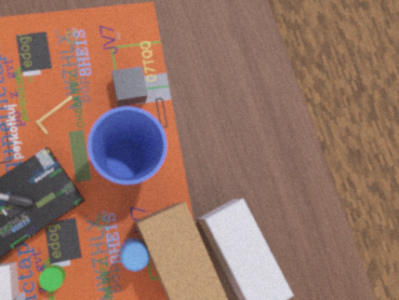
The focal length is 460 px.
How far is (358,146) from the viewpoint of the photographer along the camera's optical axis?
1.291 m

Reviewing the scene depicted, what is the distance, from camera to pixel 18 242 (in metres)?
0.445

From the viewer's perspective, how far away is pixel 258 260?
0.463 metres

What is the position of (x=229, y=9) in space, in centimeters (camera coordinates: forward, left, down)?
(54.3, -3.5, -16.6)

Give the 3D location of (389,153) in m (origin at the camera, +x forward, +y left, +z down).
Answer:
(1.304, -0.541, 0.012)

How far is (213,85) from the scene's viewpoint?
527mm

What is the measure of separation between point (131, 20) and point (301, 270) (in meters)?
0.342

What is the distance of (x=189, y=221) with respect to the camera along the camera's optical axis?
415 mm

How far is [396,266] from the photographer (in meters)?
1.264

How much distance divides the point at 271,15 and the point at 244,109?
123mm

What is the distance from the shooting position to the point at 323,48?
51.66 inches

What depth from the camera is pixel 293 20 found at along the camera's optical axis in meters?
1.307

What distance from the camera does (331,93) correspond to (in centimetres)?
129.8

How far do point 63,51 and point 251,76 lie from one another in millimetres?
215

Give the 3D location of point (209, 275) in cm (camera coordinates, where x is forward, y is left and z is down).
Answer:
(41.2, -0.8, 11.2)
